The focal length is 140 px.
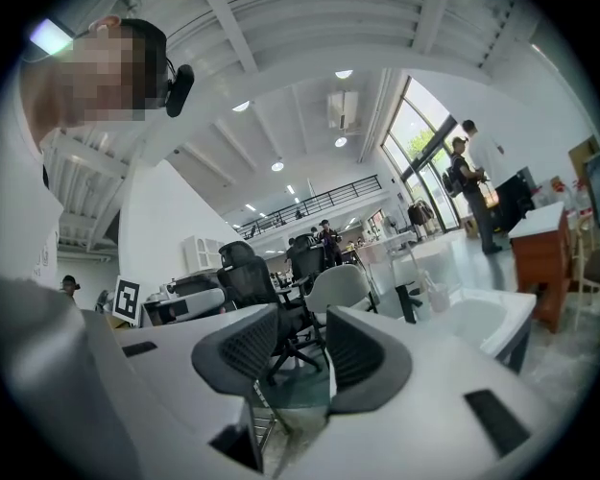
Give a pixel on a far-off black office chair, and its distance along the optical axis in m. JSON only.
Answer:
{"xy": [244, 273], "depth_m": 0.936}

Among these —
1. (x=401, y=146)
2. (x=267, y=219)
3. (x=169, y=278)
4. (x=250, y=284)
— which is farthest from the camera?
(x=267, y=219)

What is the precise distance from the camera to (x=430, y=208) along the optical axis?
381.6cm

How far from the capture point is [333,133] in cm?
561.5

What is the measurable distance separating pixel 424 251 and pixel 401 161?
3.760 m

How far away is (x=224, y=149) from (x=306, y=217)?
4709mm

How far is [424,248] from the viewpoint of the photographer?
3332 mm

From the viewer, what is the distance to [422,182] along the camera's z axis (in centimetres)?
384.4

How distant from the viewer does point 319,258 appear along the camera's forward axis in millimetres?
1676

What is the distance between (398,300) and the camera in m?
1.533

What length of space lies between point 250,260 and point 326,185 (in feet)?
22.041

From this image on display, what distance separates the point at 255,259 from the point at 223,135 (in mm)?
6098

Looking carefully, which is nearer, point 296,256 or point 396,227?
point 296,256

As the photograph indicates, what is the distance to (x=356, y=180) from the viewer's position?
21.460ft

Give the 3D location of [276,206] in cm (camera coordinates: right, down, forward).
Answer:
(-126.4, -181.6, 776.8)

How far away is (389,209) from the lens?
6338 mm

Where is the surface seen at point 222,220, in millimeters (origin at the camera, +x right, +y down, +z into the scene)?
(-2222, -556, 3841)

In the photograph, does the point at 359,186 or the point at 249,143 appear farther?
the point at 359,186
